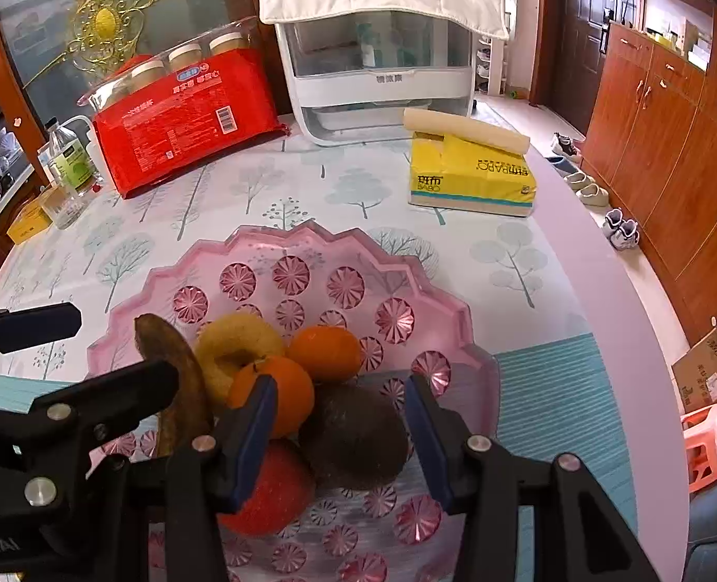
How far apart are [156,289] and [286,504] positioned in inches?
7.07

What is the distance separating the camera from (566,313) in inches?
9.46

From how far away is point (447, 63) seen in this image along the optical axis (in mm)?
327

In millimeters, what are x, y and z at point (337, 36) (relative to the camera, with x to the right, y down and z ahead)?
(-20, -306, 292)

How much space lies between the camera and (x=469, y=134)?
284mm

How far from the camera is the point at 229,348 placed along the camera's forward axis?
175mm

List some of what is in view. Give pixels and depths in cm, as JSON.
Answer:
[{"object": "brown banana", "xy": [190, 383], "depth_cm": 14.5}, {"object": "red apple", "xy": [277, 493], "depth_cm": 12.8}]

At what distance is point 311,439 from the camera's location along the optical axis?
14.4 centimetres

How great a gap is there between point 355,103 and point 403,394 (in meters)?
0.339

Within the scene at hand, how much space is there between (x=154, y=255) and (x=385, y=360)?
0.299 metres

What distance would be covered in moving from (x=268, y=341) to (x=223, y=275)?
0.253 feet

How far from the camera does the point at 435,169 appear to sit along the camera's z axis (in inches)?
11.45

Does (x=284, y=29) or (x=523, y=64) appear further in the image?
(x=523, y=64)

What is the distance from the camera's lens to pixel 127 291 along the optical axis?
293mm

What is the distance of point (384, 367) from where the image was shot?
0.663 ft

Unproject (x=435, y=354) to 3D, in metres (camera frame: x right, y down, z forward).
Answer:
(0.045, 0.037, 0.180)

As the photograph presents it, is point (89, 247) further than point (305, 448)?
Yes

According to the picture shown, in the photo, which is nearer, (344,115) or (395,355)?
(395,355)
